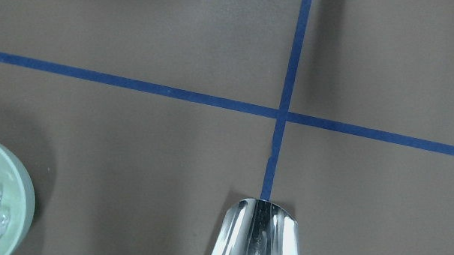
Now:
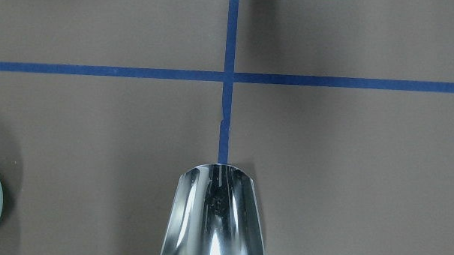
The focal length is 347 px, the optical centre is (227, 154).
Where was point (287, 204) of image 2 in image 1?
[321, 247]
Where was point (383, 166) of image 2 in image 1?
[415, 222]
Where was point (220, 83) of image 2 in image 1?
[273, 120]
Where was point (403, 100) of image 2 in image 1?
[442, 163]
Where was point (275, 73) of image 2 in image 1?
[327, 118]
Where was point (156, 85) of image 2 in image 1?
[209, 112]
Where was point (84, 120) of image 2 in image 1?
[129, 136]
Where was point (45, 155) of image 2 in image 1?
[83, 166]
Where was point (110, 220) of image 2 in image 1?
[143, 241]
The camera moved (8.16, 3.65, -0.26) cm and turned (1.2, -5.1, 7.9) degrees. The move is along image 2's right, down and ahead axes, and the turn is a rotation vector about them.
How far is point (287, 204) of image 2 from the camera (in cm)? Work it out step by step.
In image 1: (321, 247)
Lens distortion: small
With the camera's turn undone = (321, 247) rotated by (-1.2, 5.1, -7.9) degrees = (369, 241)
Shift in x = 369 - 287 = 82 px
Pixels from centre = 369 - 227 = 142 px
Depth = (focal length * move right - pixels from centre * move ahead) / shift = (347 * 8.16 - 142 * (-0.26)) / 82 = (2831.52 - (-36.92)) / 82 = 2868.44 / 82 = 35.0 cm
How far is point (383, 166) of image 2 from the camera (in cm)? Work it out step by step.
In image 1: (415, 222)
Lens distortion: small
With the camera's turn undone = (415, 222) rotated by (-1.2, 5.1, -7.9) degrees = (467, 203)
Shift in x = 467 - 383 = 84 px
Pixels from centre = 467 - 227 = 240 px
Depth = (focal length * move right - pixels from centre * move ahead) / shift = (347 * 8.16 - 240 * (-0.26)) / 84 = (2831.52 - (-62.4)) / 84 = 2893.92 / 84 = 34.5 cm
